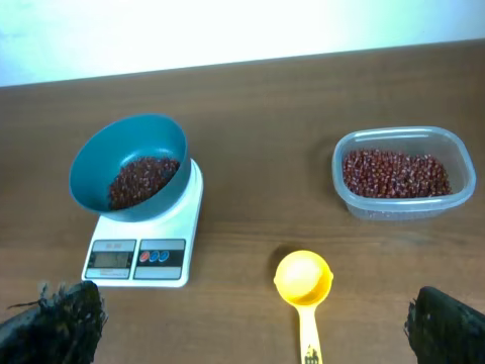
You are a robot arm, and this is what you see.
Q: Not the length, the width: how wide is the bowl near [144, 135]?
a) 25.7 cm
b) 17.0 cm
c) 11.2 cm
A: b)
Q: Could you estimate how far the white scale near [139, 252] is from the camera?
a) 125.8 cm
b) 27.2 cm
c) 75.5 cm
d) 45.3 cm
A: d)
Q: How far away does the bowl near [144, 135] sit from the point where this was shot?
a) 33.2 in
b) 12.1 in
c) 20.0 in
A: c)
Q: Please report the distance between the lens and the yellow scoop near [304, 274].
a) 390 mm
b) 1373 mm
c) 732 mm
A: a)
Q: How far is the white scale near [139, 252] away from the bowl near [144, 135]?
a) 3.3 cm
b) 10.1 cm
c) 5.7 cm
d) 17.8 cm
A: d)
